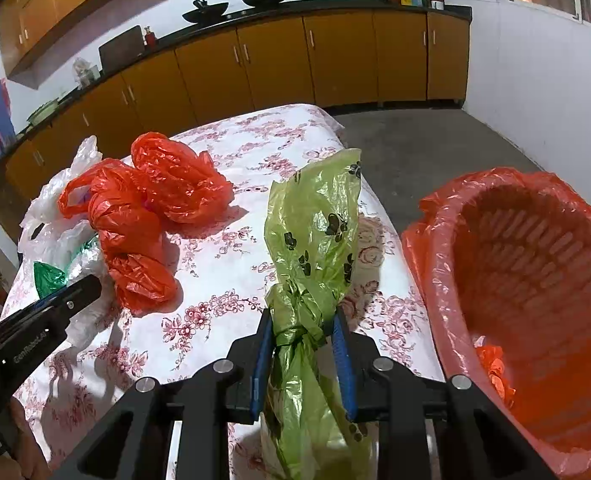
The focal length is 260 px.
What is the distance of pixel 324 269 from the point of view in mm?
122

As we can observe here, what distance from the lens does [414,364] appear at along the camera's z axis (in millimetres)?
111

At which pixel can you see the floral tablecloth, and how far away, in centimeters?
(218, 280), 17.0 centimeters

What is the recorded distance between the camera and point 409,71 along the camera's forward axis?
4.334ft

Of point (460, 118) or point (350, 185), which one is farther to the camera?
point (460, 118)

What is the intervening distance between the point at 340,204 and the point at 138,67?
1.708 metres

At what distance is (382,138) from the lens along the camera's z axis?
1279 mm

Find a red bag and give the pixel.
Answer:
(528, 305)

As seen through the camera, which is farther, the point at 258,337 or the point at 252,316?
the point at 252,316

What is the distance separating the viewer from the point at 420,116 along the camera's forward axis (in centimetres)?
143.7

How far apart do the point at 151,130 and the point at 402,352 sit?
1.818m

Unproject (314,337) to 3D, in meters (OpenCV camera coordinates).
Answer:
(0.008, 0.041, 0.104)

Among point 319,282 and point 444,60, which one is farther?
point 444,60

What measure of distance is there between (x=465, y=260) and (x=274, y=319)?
0.597ft

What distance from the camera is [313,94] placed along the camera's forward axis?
1.432 meters

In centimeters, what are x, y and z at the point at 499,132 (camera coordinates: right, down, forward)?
(133.3, -73.5, 122.5)

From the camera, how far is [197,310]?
15.6cm

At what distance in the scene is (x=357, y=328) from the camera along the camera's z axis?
0.428 ft

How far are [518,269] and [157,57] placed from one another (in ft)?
5.817
